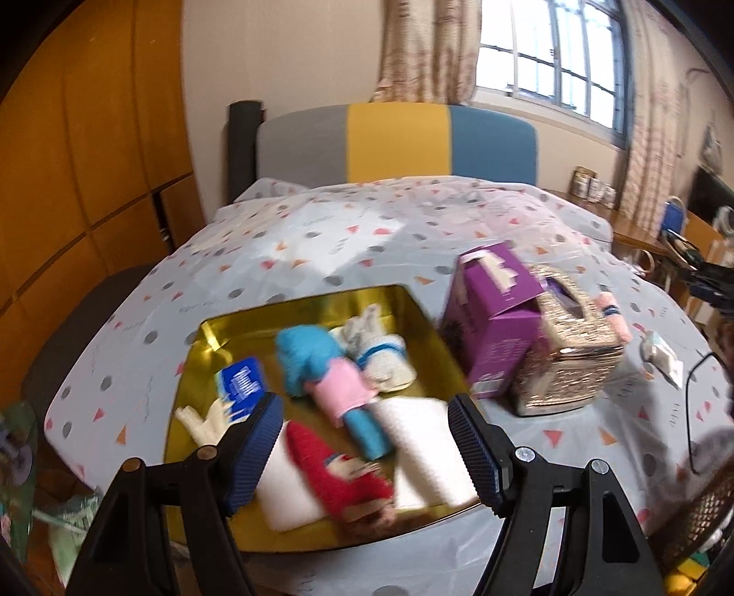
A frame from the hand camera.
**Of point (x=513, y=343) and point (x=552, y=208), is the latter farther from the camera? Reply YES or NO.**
YES

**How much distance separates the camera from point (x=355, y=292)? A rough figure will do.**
360 mm

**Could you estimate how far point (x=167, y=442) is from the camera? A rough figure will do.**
192 mm

